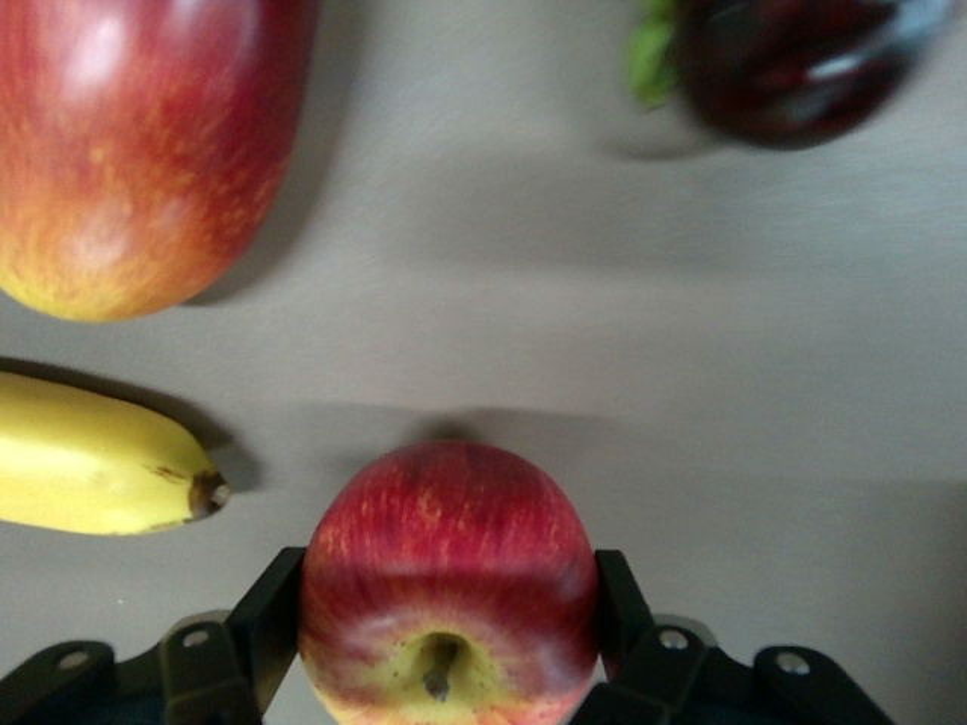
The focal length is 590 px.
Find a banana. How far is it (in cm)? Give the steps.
Pixel: (98, 461)
Opposite edges: (97, 534), (120, 400)
Apparent span = sqrt((120 - 97)^2 + (534 - 400)^2) = 136 px
Actual span: about 3.9 cm
Distance = focal length * actual span / apparent span = 590 * 3.9 / 136 = 16.9 cm
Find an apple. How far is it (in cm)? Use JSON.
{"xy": [449, 597], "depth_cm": 11.8}
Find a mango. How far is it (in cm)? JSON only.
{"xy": [136, 144], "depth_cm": 11.6}
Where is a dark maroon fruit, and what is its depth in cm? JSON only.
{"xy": [786, 62], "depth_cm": 11.5}
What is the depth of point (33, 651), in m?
0.218
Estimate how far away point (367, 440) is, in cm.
19.0
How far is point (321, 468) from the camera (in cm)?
19.4
